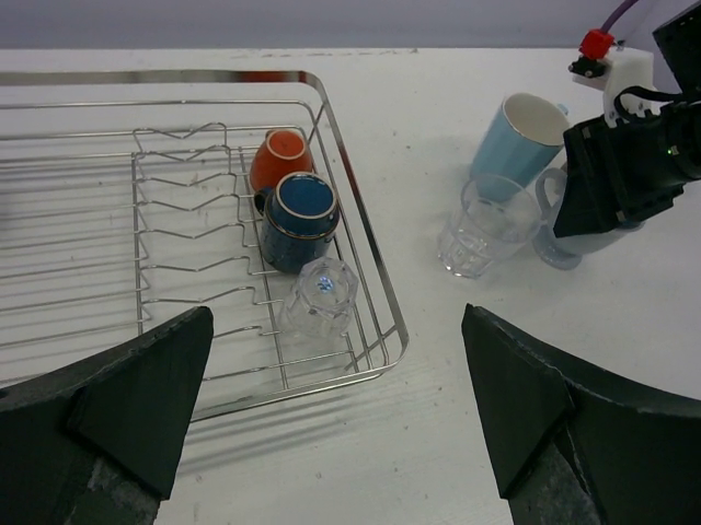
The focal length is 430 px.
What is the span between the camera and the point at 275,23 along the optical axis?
60.1 cm

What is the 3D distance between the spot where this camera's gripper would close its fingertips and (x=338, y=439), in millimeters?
245

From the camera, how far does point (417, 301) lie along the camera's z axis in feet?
1.448

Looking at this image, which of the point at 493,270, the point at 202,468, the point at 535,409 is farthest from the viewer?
the point at 493,270

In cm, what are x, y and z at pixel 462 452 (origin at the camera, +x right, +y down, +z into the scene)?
(9.3, 16.4, 37.4)

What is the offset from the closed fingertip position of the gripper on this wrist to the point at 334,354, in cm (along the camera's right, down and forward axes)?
(-1.2, 5.3, 22.4)

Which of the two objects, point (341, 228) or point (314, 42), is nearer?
point (341, 228)

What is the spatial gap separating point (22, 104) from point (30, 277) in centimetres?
22.3

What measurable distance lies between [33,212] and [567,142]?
522 mm

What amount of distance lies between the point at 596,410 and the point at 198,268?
39.6cm

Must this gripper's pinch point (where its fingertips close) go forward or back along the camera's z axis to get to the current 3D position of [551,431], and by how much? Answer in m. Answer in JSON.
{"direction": "back", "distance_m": 0.065}

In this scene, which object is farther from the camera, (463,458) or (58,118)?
(58,118)

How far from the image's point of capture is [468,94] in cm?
64.0

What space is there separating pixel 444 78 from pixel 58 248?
1.820ft

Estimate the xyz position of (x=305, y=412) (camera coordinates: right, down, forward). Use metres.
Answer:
(-0.045, 0.126, 0.366)

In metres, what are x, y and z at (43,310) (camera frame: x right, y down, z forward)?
(-0.271, 0.038, 0.364)

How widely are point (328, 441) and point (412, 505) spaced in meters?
0.086

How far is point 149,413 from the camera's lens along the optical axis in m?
0.104

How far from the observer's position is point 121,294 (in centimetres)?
38.4

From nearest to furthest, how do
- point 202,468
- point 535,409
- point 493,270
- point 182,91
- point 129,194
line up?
point 535,409
point 202,468
point 129,194
point 493,270
point 182,91

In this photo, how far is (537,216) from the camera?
0.429 metres

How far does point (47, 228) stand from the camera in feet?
1.320

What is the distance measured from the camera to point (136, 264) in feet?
1.313

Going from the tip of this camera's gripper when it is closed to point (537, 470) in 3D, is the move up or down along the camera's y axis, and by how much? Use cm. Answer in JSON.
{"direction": "down", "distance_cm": 1.9}

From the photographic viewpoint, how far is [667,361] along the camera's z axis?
0.467 metres

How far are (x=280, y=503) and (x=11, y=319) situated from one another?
0.272 m
